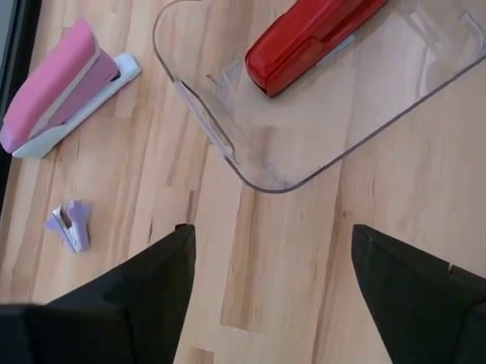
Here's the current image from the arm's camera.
The horizontal and vertical correction to target the red stapler is 4.9 cm right and 9.1 cm up.
In the pointing direction, the distance still to close between the jaws and the red stapler is 20.4 cm.
